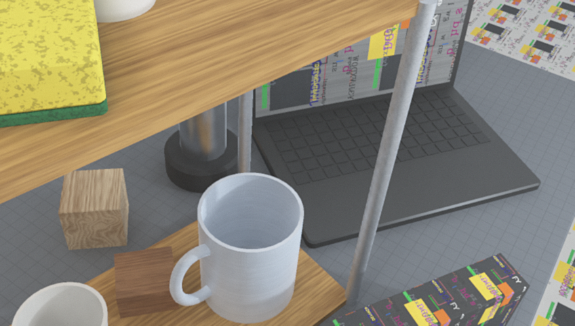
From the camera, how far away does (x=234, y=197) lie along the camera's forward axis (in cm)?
54.9

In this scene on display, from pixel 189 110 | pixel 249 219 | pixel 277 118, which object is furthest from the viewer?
pixel 277 118

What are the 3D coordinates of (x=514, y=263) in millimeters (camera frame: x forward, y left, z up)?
(627, -239, -105)

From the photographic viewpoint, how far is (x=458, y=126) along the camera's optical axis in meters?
0.768

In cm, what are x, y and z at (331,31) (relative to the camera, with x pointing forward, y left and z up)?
(32.3, -2.4, 7.1)

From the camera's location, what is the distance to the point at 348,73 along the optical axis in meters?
0.751

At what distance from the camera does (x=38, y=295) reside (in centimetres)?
45.8

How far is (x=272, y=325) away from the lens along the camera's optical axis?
543 mm

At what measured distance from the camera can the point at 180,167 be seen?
2.125ft

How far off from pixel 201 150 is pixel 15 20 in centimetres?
39.3

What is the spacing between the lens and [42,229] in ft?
2.019

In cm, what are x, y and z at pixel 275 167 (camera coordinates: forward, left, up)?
(68.9, 1.4, -0.5)

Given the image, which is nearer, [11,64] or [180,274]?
[11,64]

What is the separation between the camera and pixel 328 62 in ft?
2.391

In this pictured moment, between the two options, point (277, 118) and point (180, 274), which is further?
point (277, 118)

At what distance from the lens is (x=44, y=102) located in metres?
0.246

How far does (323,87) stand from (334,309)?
299 millimetres

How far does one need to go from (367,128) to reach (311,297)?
26.2 centimetres

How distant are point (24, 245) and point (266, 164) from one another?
0.273m

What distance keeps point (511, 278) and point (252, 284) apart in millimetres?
218

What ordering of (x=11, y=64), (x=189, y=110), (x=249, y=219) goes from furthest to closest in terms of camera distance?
(x=249, y=219)
(x=189, y=110)
(x=11, y=64)

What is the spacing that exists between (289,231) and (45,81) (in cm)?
34.4
